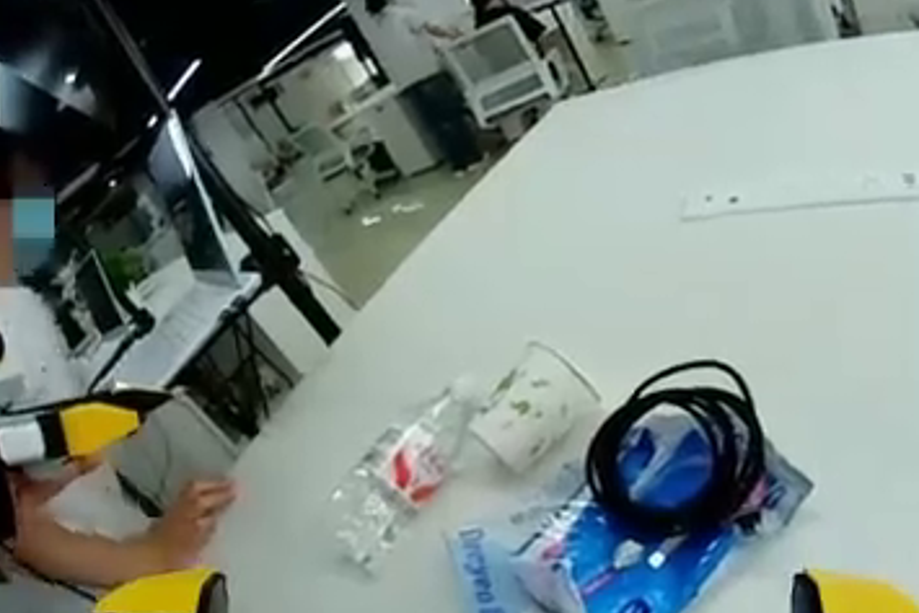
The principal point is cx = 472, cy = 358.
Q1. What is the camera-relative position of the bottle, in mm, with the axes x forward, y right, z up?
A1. (400, -64, -93)

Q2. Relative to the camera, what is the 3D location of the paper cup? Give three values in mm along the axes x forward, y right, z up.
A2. (373, 37, -38)

